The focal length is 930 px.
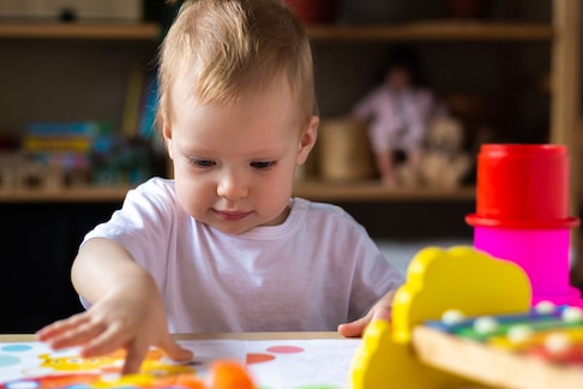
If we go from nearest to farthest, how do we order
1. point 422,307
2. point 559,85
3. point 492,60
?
1. point 422,307
2. point 559,85
3. point 492,60

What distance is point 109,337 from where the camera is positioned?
63 centimetres

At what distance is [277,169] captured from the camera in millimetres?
955

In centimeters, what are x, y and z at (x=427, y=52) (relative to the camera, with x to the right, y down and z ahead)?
(43, -44, 290)

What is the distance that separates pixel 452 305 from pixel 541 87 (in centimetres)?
211

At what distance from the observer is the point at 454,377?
60 cm

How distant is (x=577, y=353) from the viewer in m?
0.48

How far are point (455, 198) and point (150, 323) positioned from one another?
2015 millimetres

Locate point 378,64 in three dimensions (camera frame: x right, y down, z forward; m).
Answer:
(0.27, -0.41, 2.90)

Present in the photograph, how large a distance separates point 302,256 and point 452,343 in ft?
1.80

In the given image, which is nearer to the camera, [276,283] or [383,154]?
[276,283]

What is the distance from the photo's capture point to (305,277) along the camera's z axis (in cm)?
107

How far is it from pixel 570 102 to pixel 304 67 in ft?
5.31

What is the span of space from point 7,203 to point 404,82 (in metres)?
1.17

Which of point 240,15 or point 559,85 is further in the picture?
point 559,85

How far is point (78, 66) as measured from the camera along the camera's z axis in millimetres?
2868

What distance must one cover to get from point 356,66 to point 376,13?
6.8 inches

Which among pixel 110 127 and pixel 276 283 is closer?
pixel 276 283

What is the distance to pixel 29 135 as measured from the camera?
104 inches

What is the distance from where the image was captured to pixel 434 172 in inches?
100

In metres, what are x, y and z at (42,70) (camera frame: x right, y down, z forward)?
(-0.76, -0.38, 2.86)

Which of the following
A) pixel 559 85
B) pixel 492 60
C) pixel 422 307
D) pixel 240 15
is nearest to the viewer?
pixel 422 307

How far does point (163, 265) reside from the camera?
1.05 m
